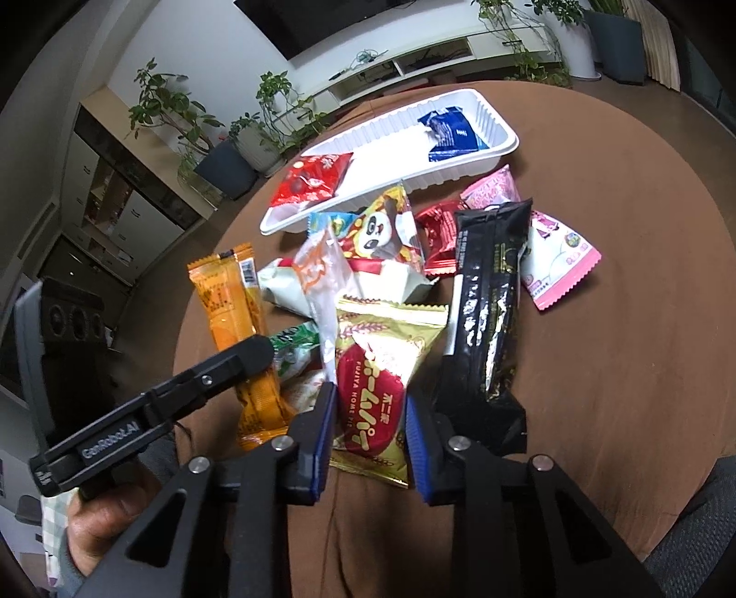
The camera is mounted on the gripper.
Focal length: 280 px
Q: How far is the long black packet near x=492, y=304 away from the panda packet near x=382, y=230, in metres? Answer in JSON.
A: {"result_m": 0.103}
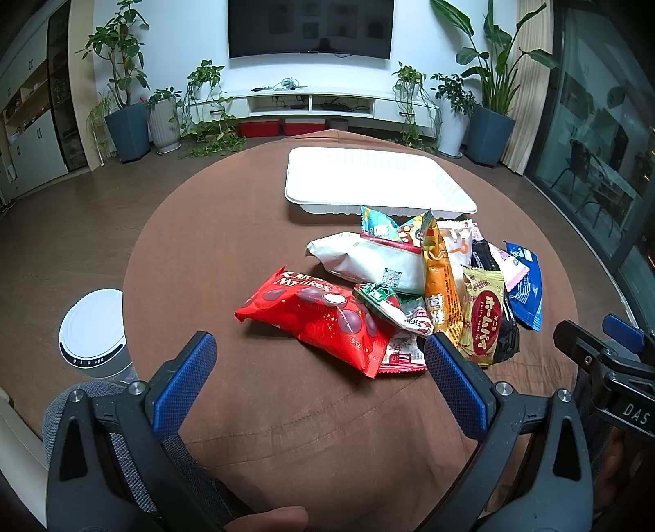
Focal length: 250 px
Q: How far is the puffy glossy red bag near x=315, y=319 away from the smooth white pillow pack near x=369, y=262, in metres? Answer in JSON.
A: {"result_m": 0.087}
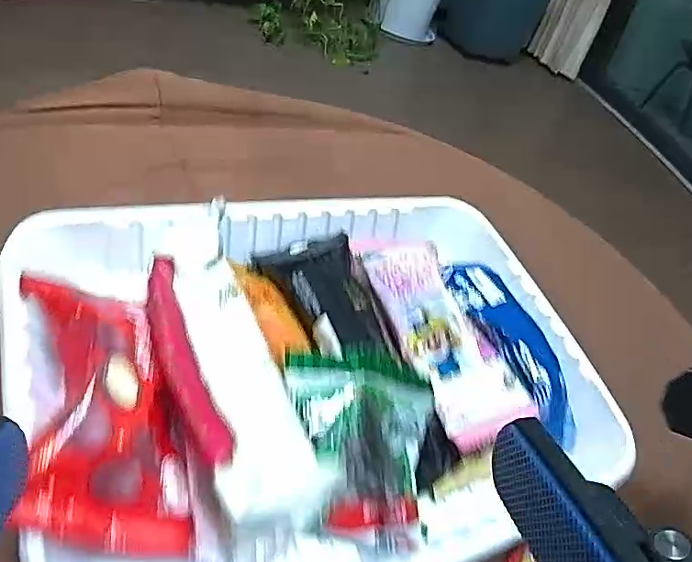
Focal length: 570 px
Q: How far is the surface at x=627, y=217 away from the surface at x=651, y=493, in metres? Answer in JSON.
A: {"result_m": 1.722}
